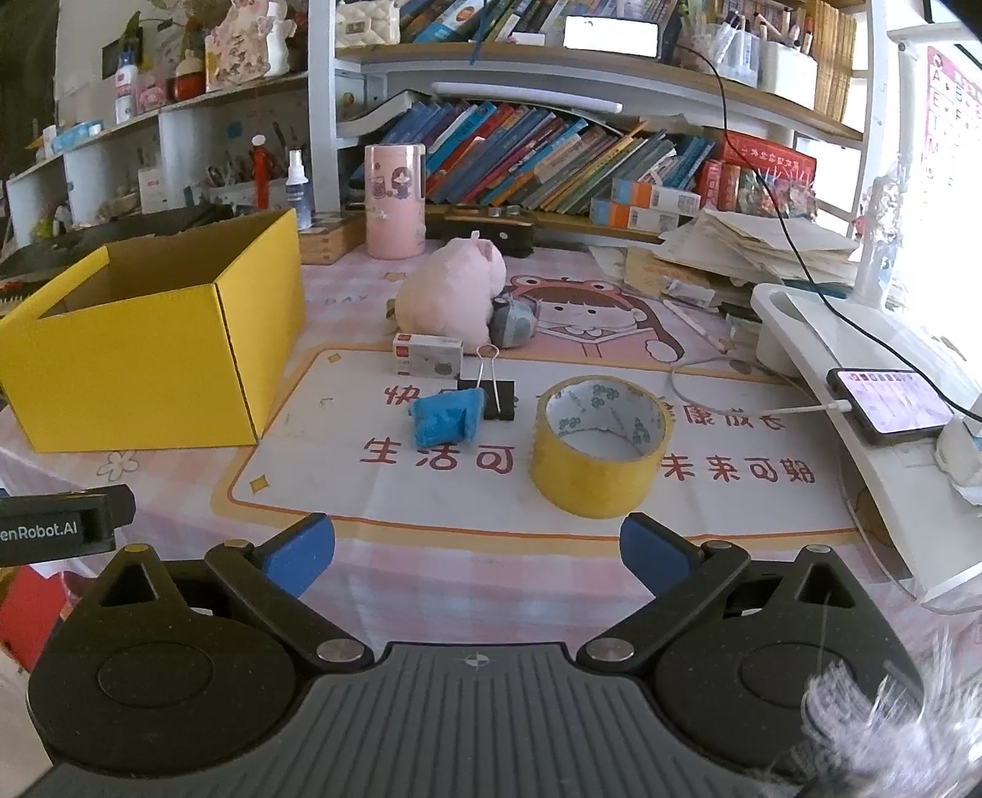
Quick one: is the plush pig at (445, 298) under 0.04 m wide?
no
Need the closer of the plush pig at (445, 298) and the pink cup at (393, 167) to the camera.
the plush pig
Tell me the distance from the camera to the binder clip at (499, 395). I need it in m.
0.324 m
Depth of the tape roll at (601, 430) from the viewer, in m?
0.320 m
